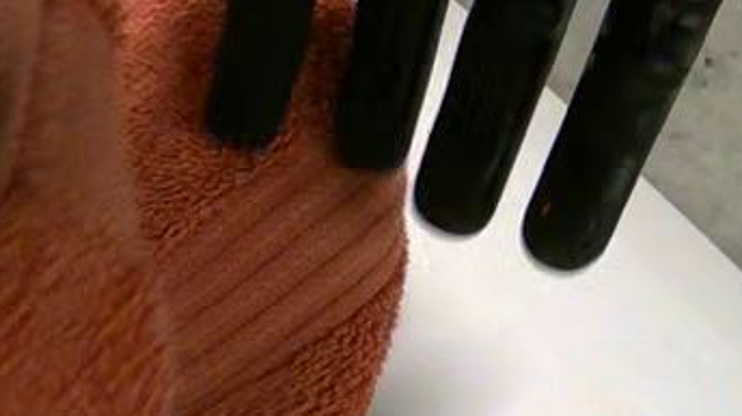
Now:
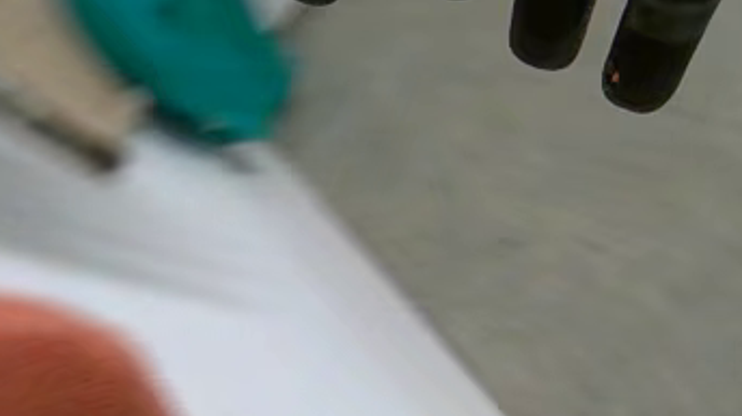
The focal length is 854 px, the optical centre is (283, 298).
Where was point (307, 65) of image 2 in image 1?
out of view
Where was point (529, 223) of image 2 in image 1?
out of view
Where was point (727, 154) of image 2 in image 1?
out of view
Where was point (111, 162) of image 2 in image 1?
out of view
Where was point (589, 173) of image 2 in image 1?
out of view
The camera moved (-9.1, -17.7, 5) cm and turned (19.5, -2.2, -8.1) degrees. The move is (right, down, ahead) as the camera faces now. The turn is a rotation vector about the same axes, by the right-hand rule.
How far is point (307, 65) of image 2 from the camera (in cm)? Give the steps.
In image 1: out of view, so can't triangulate
Depth ≈ 88.0 cm
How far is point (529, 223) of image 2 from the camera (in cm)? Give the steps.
In image 1: out of view, so can't triangulate
Depth ≈ 70.0 cm
